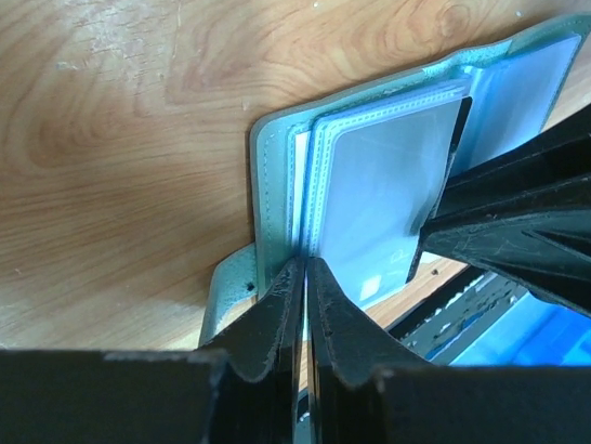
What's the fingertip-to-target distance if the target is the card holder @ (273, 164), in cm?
4.4 cm

